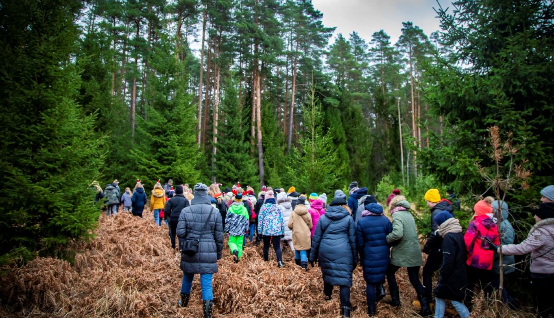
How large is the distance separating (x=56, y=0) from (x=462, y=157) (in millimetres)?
9887

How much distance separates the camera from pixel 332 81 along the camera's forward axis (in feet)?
117

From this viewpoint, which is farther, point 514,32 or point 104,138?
point 104,138

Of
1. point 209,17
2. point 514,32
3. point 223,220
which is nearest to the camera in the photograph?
point 514,32

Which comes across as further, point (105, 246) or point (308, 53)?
point (308, 53)

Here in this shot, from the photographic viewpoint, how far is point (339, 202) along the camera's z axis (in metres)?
5.41

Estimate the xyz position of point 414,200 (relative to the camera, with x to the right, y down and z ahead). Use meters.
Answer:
(9.27, 2.80, 20.17)

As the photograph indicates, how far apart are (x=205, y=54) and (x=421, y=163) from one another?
102 feet

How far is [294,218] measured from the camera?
7781mm

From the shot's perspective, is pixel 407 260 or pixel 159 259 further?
pixel 159 259

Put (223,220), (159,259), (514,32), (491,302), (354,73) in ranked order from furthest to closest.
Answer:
(354,73), (223,220), (159,259), (514,32), (491,302)

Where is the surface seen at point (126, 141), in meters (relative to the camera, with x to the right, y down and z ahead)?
(-11.35, -1.33, 22.64)

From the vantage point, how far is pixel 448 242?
4.59 meters

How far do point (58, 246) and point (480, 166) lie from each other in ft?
29.7

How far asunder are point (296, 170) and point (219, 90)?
2075cm

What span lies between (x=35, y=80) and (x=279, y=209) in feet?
21.8

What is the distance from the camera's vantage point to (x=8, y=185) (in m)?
6.23

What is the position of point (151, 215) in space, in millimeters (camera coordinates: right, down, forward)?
(-6016, 2712, 14328)

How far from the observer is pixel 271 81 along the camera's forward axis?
33.1 metres

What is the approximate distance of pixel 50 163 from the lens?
6.81 meters

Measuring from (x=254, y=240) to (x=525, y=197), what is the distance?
777 cm

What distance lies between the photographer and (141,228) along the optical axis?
10695 millimetres

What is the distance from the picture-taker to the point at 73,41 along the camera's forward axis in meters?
7.64
